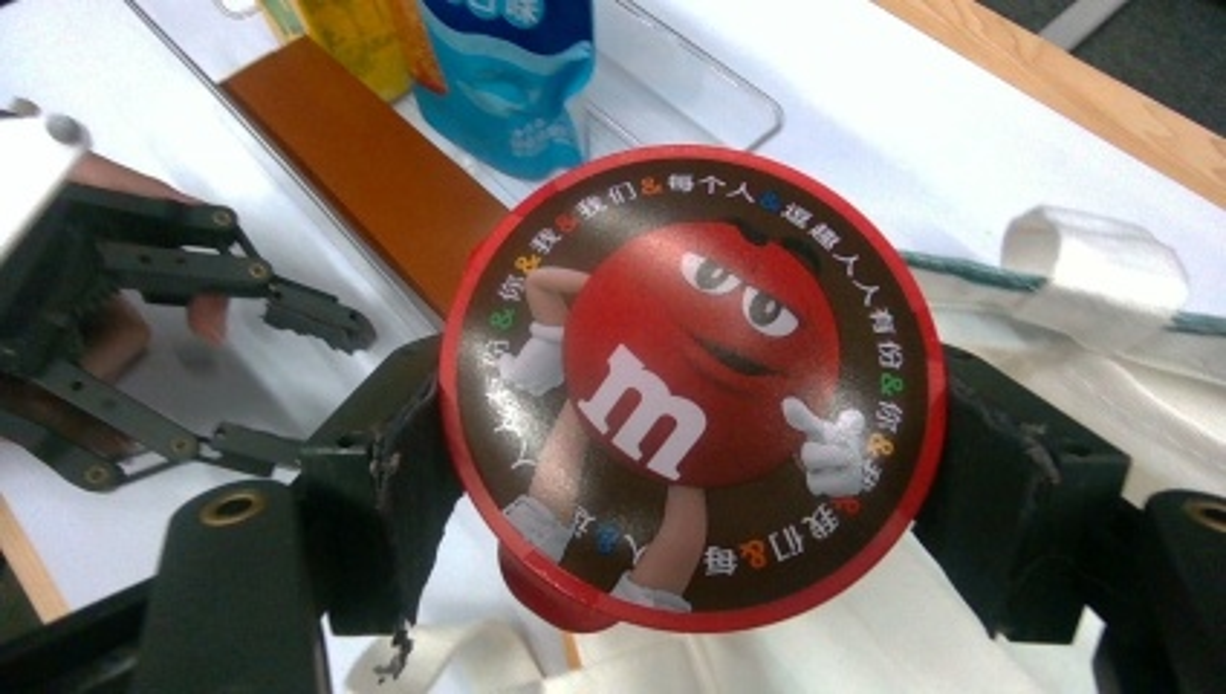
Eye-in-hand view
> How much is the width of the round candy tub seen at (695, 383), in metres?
about 0.066 metres
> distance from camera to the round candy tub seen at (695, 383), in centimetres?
about 8.3 centimetres
